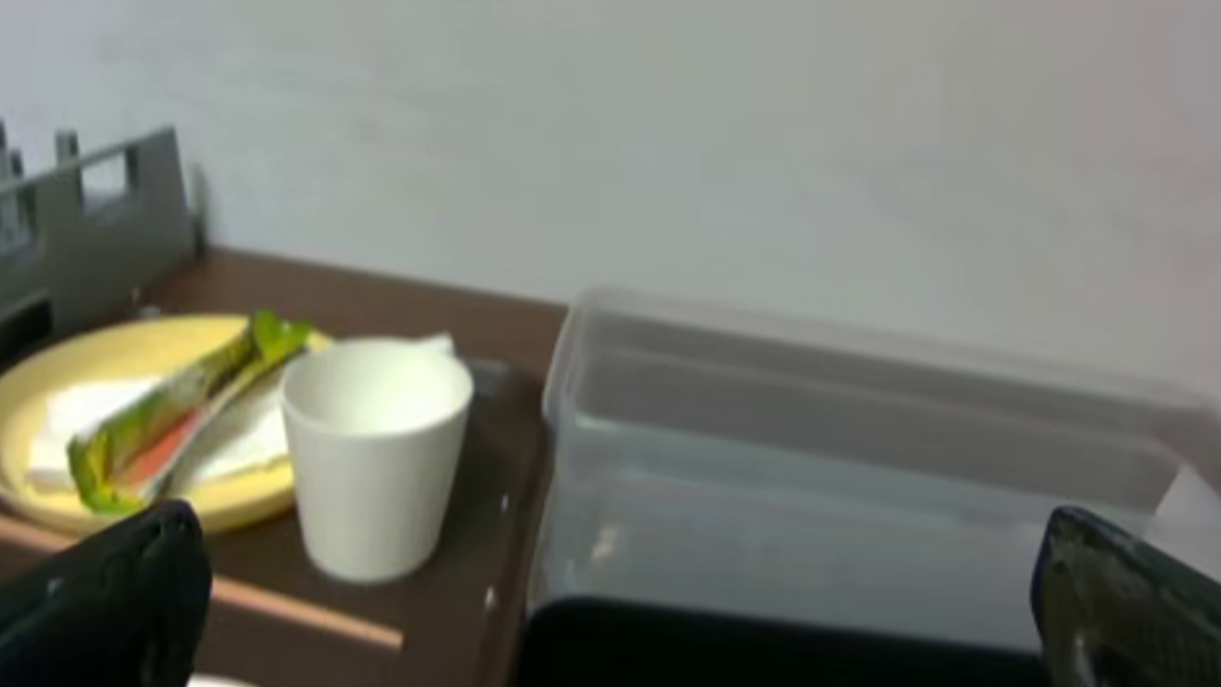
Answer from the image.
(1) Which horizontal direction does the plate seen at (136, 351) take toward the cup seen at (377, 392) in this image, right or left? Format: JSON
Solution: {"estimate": "right"}
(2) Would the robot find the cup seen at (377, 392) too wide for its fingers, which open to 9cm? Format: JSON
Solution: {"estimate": false}
